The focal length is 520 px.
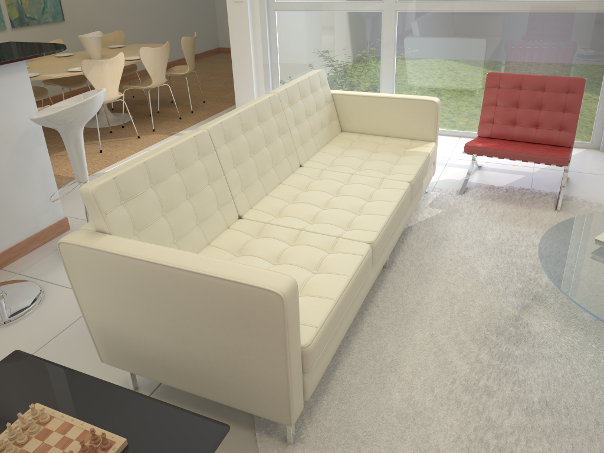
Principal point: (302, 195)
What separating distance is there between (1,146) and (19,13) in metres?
4.21

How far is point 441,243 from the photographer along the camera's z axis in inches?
130

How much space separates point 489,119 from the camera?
412 cm

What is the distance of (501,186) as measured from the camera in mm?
4086

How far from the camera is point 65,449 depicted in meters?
1.48

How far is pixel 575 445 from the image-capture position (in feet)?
6.31

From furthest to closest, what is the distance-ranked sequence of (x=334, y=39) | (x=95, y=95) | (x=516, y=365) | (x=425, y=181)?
(x=334, y=39) > (x=425, y=181) > (x=95, y=95) > (x=516, y=365)

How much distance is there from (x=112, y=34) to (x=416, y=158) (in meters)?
5.07

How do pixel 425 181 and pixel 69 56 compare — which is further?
pixel 69 56

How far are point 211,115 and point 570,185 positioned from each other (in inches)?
157

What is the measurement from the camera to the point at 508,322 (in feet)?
8.44

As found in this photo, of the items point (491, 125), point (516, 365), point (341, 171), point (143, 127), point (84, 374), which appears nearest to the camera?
point (84, 374)

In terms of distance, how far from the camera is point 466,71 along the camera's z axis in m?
4.95

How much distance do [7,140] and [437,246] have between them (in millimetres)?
2707

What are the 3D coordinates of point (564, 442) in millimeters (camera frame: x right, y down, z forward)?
(975, 919, 1942)

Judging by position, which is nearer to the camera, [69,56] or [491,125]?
[491,125]

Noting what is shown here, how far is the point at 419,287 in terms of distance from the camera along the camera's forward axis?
288cm

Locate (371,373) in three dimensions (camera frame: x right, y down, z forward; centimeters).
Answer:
(31, 78, 230)

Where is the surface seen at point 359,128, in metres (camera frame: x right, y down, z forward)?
(0.44, -0.51, 3.97)

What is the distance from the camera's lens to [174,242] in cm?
231

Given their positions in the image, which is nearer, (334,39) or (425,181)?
(425,181)

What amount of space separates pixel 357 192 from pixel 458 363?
1.09 meters

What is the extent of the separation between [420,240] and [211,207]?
1.46m
